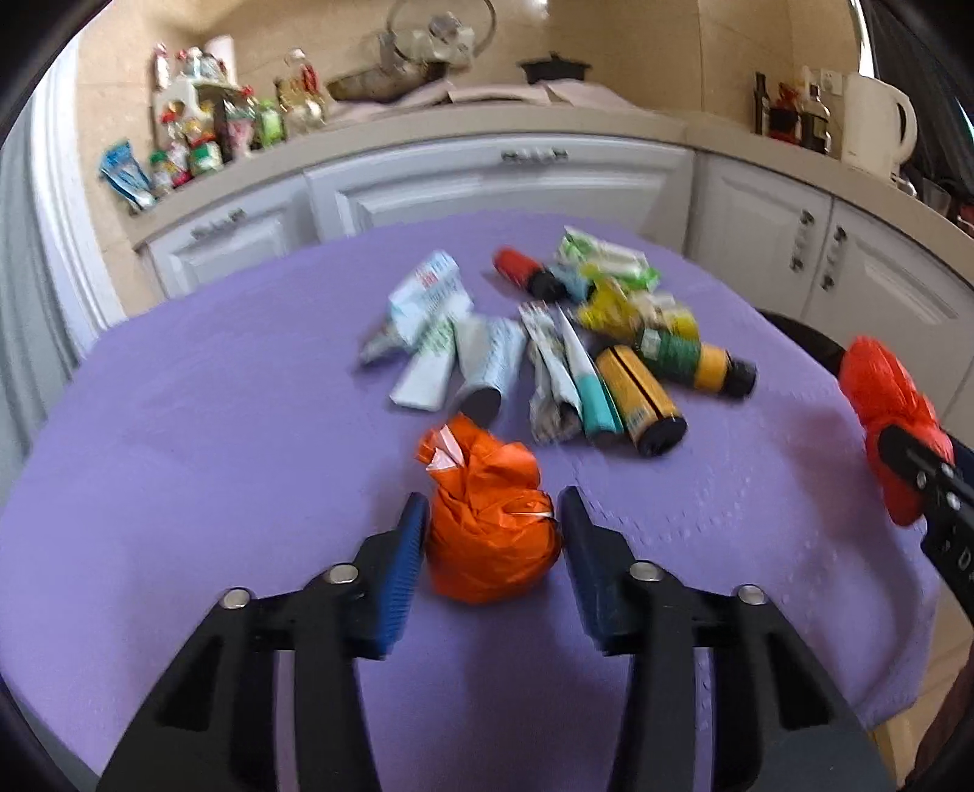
To grasp the orange bag near (492,543), what opening width is needed? -> About 0.034 m.
How far does the orange bag near (492,543) lie from the point of view of this shot? -> 0.094 m from the camera.
